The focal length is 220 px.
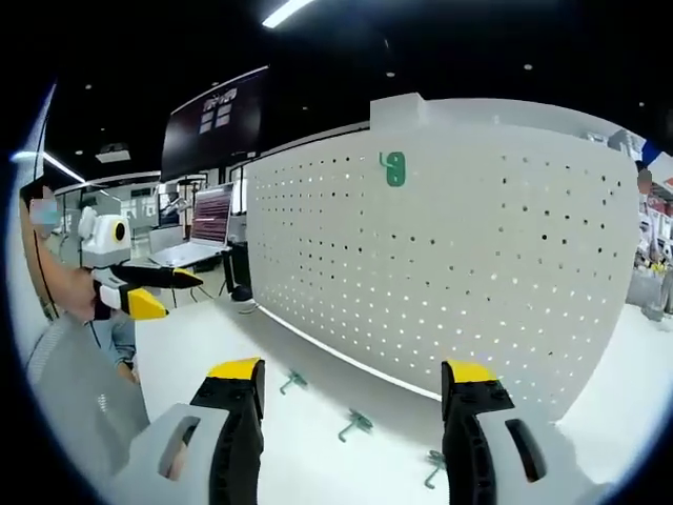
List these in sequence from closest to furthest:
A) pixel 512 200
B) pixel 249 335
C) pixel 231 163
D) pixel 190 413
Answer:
pixel 190 413, pixel 512 200, pixel 249 335, pixel 231 163

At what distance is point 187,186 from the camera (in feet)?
12.805

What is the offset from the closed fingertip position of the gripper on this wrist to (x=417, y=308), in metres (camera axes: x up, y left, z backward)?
(-0.009, -0.077, -0.146)

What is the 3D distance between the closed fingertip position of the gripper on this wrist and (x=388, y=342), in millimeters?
201

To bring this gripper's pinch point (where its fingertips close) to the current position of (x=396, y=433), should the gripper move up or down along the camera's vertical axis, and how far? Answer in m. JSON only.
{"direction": "down", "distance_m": 0.170}

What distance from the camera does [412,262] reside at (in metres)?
0.267

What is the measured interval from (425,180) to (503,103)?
2837 millimetres

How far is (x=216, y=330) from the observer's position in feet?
1.383

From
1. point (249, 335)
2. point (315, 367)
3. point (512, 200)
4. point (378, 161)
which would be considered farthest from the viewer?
point (249, 335)

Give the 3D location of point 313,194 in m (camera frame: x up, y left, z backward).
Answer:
(0.105, 0.058, -0.349)

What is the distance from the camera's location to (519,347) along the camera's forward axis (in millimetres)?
192

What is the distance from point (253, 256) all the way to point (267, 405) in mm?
360

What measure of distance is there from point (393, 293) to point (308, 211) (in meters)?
0.193

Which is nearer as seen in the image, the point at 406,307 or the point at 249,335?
the point at 406,307

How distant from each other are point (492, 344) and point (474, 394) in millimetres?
203

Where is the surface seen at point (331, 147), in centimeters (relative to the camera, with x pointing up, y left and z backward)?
(16.9, 2.7, -31.0)

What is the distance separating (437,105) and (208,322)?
312.2cm

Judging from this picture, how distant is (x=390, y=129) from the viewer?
0.248 metres

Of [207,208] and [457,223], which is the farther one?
[207,208]

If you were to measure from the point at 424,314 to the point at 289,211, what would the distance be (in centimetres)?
28.9

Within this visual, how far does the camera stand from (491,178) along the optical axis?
19.0cm

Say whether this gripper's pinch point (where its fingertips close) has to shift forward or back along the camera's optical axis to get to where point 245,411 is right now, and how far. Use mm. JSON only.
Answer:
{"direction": "back", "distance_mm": 70}

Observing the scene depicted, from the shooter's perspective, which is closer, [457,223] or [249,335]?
[457,223]

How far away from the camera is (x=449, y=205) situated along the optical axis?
0.741ft

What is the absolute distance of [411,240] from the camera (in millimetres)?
263

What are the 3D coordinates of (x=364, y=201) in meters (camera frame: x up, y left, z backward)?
(0.077, -0.020, -0.293)

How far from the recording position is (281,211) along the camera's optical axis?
1.354ft
